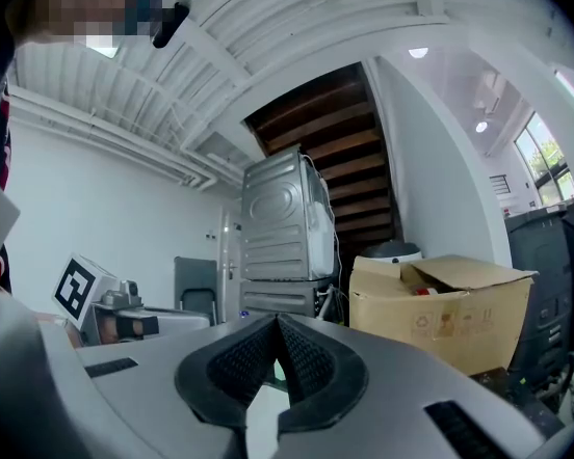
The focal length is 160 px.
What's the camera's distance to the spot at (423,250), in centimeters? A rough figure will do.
118 cm
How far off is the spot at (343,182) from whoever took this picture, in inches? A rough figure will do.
72 in
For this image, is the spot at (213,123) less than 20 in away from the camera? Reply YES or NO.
NO
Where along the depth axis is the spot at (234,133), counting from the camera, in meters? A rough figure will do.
1.49 m
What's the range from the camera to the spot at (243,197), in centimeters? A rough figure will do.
109 cm
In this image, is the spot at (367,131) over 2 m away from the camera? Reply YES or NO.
NO
